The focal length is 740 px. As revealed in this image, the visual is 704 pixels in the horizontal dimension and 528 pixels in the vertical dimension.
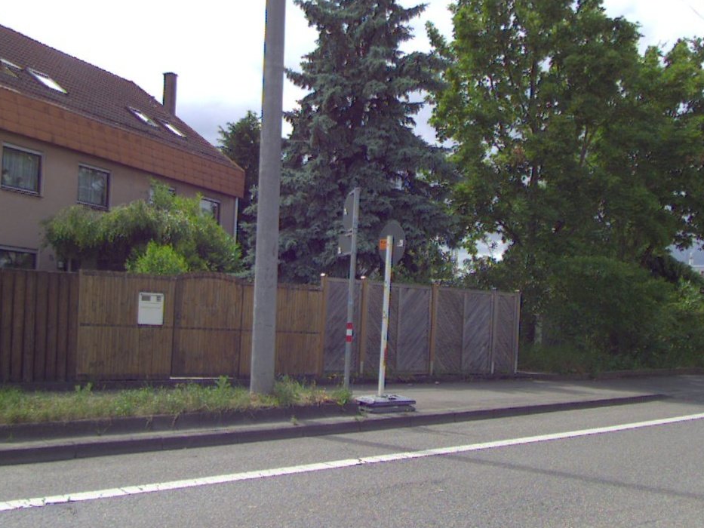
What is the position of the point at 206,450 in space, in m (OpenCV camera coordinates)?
(-1.59, 1.95, 7.87)

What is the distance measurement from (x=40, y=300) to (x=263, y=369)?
3692 millimetres

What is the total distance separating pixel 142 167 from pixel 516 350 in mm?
13592

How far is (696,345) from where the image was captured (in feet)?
82.0

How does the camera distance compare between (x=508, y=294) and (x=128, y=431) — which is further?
(x=508, y=294)

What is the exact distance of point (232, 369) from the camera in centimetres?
1286

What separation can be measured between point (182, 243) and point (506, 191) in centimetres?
942

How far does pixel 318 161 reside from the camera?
16.9m

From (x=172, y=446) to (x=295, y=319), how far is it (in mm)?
5800

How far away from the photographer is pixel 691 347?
81.2ft

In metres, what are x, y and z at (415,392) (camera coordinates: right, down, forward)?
(1.08, 2.15, 12.86)

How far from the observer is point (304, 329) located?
45.2ft

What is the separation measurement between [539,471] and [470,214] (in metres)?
14.5

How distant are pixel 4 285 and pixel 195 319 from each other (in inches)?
124

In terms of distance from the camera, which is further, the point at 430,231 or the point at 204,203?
the point at 204,203

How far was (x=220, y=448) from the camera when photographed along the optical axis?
798 cm

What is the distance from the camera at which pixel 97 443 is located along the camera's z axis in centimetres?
764

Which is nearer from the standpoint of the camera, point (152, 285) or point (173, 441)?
point (173, 441)

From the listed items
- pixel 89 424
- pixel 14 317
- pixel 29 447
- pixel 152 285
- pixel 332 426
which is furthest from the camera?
pixel 152 285

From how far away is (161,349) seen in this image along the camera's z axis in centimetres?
1203

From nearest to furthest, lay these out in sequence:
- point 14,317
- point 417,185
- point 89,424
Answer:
point 89,424
point 14,317
point 417,185

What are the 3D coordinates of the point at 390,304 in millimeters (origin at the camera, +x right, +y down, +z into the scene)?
(765, 796, 15223)

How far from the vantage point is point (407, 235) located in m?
16.6
